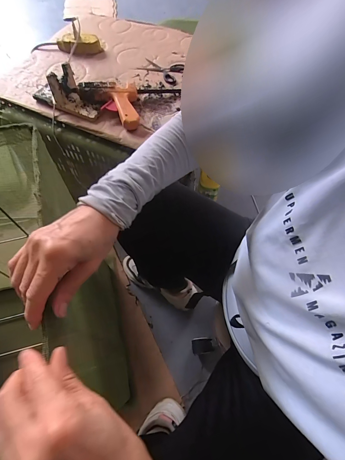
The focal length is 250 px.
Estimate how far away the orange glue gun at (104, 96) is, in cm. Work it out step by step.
Opposite edges: (77, 92), (138, 92)
Actual span ≈ 16.0 cm
Apparent span = 138 − 77 = 61 px
Depth = focal length × actual span ÷ apparent span = 250 × 16.0 ÷ 61 = 65.6 cm
